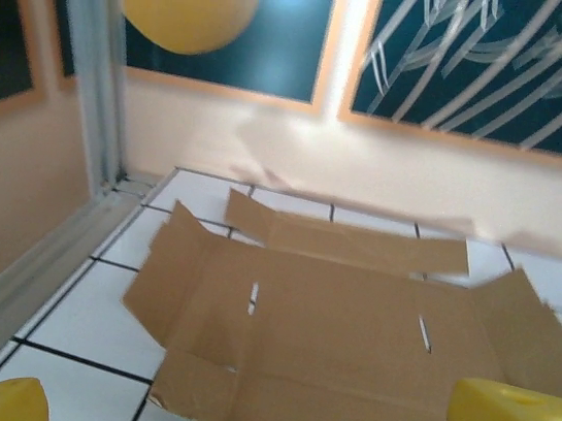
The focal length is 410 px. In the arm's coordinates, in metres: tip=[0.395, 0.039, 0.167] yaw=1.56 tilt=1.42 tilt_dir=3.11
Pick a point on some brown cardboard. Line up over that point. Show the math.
Brown cardboard: at (291, 232)
Where the gripper would land: below the picture
Offset right in the picture ≈ 0.070 m
Offset up in the picture ≈ 0.300 m
Picture right, in the arm's axes = (cos(yaw), sin(yaw)) = (cos(1.56), sin(1.56)) = (0.011, 1.000)
Picture up, in the arm's axes = (-sin(yaw), cos(yaw)) = (-1.000, 0.011)
Move = offset right · picture right + offset up · picture up = 0.070 · (0.011, 1.000) + 0.300 · (-1.000, 0.011) = (-0.299, 0.073) m
New position = tip + move = (0.395, 0.039) + (-0.299, 0.073) = (0.096, 0.112) m
Distance to move = √((-0.299)² + 0.073²) = 0.308 m
Lined up before moving (within 0.02 m)? 0.308 ≥ 0.02, so no
